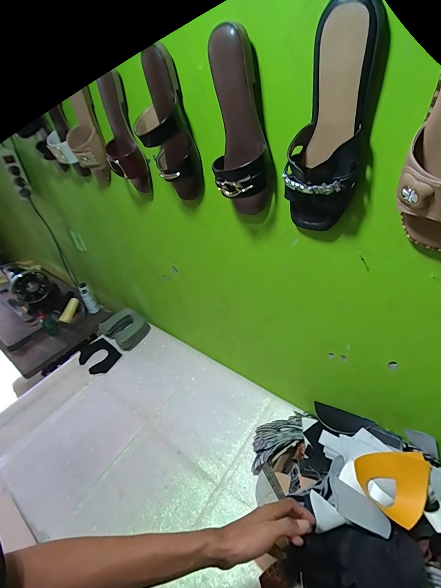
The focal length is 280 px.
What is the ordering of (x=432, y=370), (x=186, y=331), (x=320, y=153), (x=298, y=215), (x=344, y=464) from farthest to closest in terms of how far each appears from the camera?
(x=186, y=331) > (x=344, y=464) > (x=432, y=370) > (x=298, y=215) > (x=320, y=153)

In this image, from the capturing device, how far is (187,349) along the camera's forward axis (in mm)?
1018

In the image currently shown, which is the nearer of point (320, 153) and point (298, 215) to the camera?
point (320, 153)

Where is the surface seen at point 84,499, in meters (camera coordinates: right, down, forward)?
(-0.326, 0.493, 0.680)

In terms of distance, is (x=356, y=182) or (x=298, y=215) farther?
(x=298, y=215)

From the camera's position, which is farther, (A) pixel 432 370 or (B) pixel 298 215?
(A) pixel 432 370

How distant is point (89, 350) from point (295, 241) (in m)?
0.867

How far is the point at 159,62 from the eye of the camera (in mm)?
402

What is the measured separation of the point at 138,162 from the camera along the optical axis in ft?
1.813

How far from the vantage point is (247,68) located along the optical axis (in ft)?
1.123

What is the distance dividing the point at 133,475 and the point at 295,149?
2.595ft

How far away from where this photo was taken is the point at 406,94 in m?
0.304

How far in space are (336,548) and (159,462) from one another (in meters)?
0.428

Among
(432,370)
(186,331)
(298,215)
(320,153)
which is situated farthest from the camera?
(186,331)

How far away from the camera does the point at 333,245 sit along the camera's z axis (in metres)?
0.447

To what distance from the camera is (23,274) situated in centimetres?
105.3

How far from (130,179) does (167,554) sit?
631 millimetres

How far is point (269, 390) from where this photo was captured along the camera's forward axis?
866 millimetres

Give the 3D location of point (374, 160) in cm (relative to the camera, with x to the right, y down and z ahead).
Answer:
(18.9, -16.3, 34.6)

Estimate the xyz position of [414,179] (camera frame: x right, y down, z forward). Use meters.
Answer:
(0.196, -0.116, 0.287)

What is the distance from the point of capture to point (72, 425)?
81.5cm

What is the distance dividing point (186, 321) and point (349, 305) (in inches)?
22.93

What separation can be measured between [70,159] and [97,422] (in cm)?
70.8
